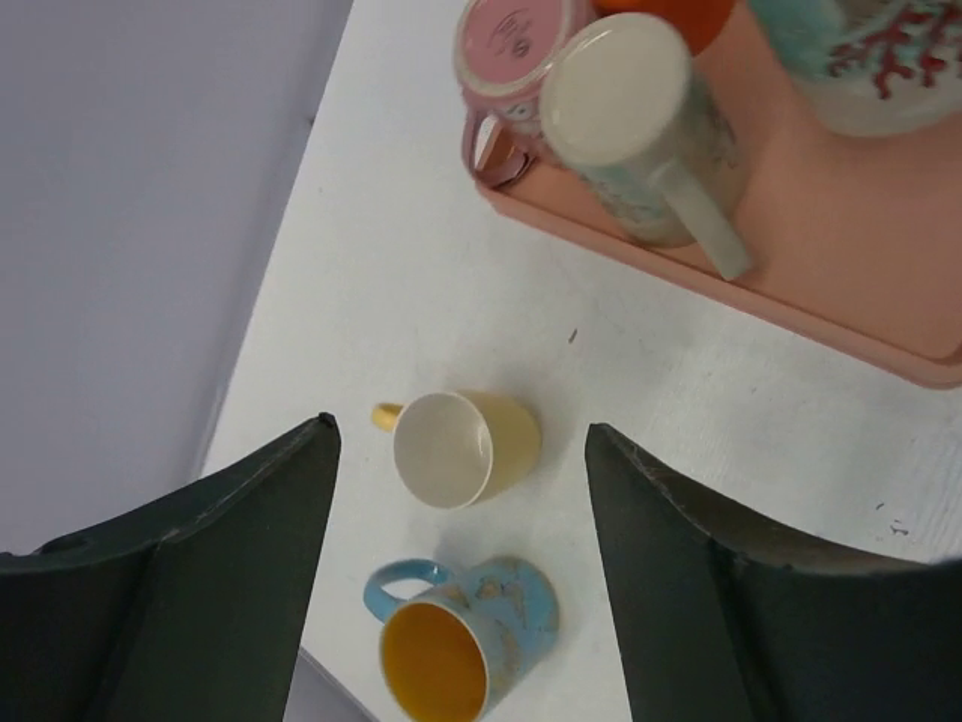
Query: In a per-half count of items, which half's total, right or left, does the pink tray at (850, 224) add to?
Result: right
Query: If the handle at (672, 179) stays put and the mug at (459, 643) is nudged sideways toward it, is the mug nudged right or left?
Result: right
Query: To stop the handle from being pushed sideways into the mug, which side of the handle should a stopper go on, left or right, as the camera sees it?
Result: left
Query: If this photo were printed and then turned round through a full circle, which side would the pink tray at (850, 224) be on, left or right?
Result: right
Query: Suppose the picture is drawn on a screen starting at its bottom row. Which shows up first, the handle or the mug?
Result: the mug
